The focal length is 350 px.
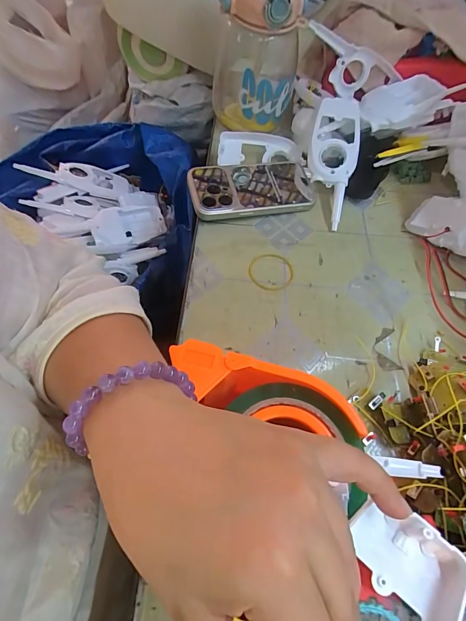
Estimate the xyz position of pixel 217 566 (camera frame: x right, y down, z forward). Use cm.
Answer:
(-0.5, 7.9, 10.9)

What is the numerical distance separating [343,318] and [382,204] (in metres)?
0.190

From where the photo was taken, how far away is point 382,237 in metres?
0.420

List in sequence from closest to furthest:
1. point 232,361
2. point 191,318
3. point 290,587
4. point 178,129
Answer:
point 290,587, point 232,361, point 191,318, point 178,129

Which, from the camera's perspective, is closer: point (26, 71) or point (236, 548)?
point (236, 548)

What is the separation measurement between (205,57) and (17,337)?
666mm

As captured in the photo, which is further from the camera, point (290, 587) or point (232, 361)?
point (232, 361)

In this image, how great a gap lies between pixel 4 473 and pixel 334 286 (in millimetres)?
317

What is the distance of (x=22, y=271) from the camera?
226 millimetres

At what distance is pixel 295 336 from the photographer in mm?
340

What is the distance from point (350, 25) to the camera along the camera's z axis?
0.465m

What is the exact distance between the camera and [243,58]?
1.879ft

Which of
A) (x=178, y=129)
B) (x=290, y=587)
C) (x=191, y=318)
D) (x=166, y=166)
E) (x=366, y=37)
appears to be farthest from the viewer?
(x=178, y=129)

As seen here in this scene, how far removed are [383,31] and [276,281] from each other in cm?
34.6

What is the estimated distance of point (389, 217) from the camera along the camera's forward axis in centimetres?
43.6

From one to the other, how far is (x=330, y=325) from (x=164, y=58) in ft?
2.006

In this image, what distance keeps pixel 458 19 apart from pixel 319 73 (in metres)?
0.183

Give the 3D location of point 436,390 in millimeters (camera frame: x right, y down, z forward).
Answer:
(175, 69, 304)

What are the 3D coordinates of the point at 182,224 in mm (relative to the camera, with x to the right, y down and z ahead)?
(-80, -138, 561)

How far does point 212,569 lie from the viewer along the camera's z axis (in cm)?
11.0

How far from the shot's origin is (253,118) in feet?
1.593

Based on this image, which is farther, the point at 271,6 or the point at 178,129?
the point at 178,129

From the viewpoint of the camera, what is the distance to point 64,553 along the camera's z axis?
24.1cm
